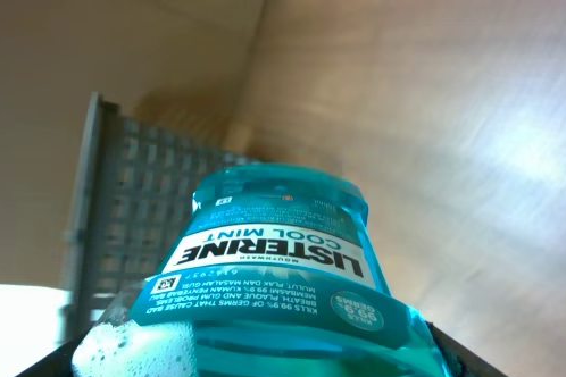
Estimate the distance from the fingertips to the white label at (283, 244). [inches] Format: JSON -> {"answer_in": 1.1}
